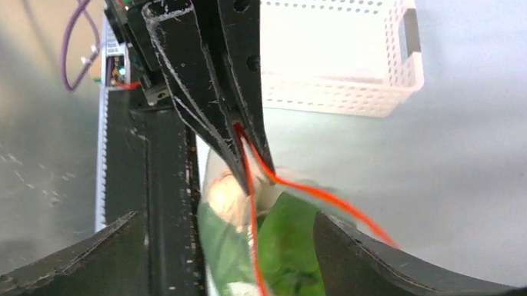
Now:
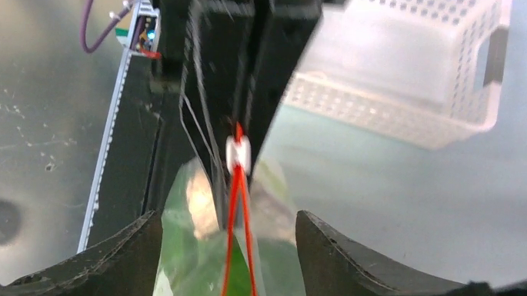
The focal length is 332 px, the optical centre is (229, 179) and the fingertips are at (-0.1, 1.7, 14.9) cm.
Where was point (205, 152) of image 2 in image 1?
[209, 137]
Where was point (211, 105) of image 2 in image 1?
[196, 98]
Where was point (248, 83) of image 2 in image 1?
[224, 64]
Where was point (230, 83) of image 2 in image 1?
[204, 73]
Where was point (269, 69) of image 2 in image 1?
[238, 43]
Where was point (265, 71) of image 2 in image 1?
[235, 46]
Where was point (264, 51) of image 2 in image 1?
[225, 30]
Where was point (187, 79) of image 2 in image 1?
[168, 81]
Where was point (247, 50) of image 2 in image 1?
[205, 40]
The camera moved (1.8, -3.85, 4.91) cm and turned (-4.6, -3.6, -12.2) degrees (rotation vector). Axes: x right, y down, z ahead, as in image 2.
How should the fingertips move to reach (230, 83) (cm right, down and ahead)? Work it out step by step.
Same point in image 1: (204, 73)
Lens distortion: small
With the camera's turn undone = (204, 73) rotated by (4.6, 3.6, 12.2) degrees = (251, 42)
Shift in y = 42 - 83 = -41 px
Pixels from centre = 42 - 179 = -137 px
Depth = (focal length · move down - pixels from centre · move ahead) / shift = (332 · (-3.85) - (-137) · 4.91) / (-41) = (-1278.2 - (-672.67)) / (-41) = -605.53 / (-41) = 14.8 cm
Right of the camera = (x - centre x) · depth / focal length = (230 - 229) · 14.8 / 332 = 0.0 cm
Down from the camera = (y - centre y) · depth / focal length = (83 - 179) · 14.8 / 332 = -4.3 cm
From the fingertips = (right, down, depth) - fingertips = (0.0, -4.3, 14.8) - (-0.1, 1.7, 14.9) = (0.1, -6.0, -0.1) cm
Would closing now pinch that exact spot? no
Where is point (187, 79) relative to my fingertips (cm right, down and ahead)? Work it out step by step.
Same point in image 1: (168, 81)
Lens distortion: small
With the camera's turn undone = (168, 81) rotated by (4.6, 3.6, 12.2) degrees = (213, 43)
Shift in y = 43 - 79 = -36 px
Pixels from centre = 43 - 179 = -136 px
Depth = (focal length · move down - pixels from centre · move ahead) / shift = (332 · (-3.85) - (-136) · 4.91) / (-36) = (-1278.2 - (-667.76)) / (-36) = -610.44 / (-36) = 17.0 cm
Right of the camera = (x - centre x) · depth / focal length = (187 - 229) · 17.0 / 332 = -2.2 cm
Down from the camera = (y - centre y) · depth / focal length = (79 - 179) · 17.0 / 332 = -5.1 cm
From the fingertips = (right, down, depth) - fingertips = (-2.2, -5.1, 17.0) - (-0.1, 1.7, 14.9) = (-2.1, -6.8, 2.1) cm
Would closing now pinch that exact spot? no
